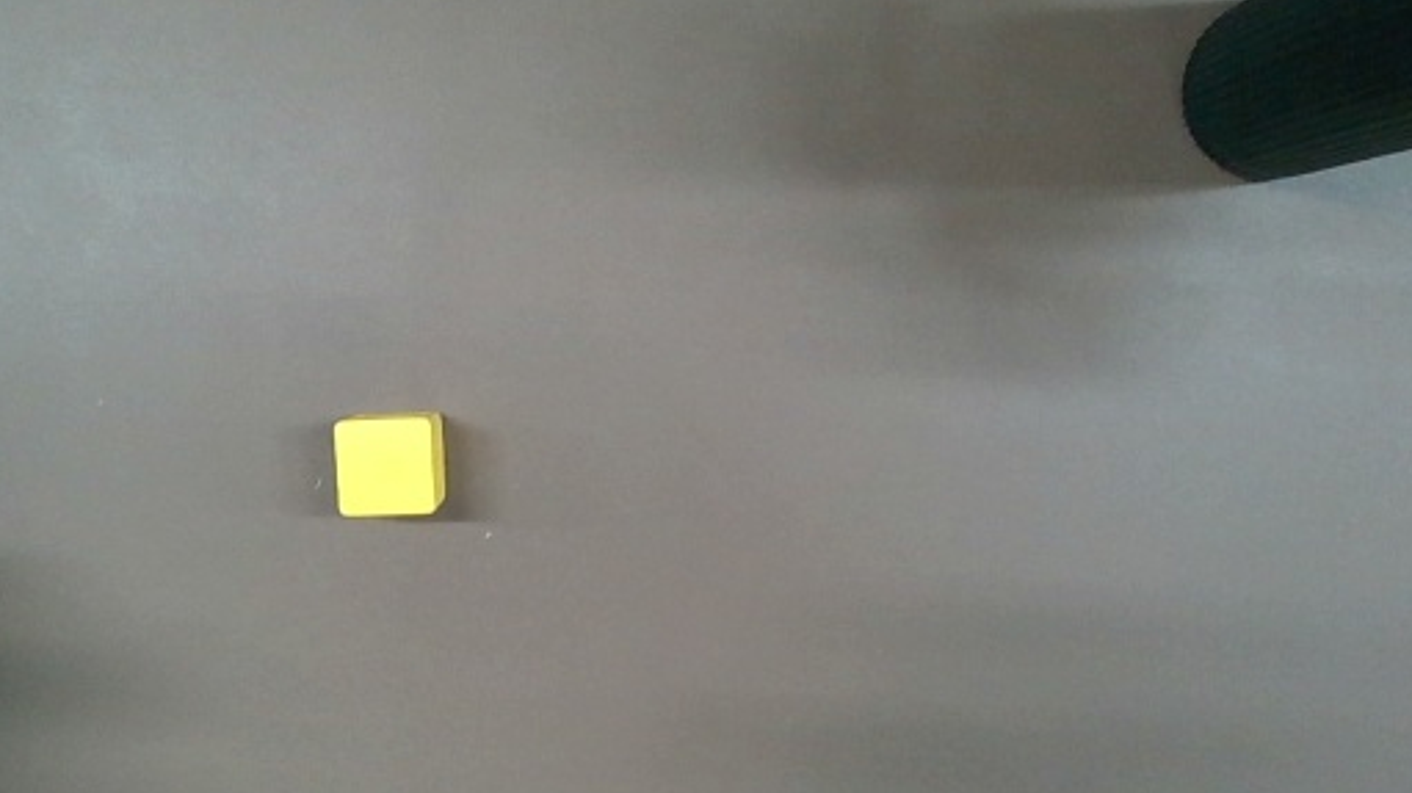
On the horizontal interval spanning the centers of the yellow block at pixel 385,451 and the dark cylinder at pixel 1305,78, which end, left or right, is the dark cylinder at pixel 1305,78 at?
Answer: right
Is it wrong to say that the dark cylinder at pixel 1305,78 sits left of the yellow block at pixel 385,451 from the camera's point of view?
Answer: yes
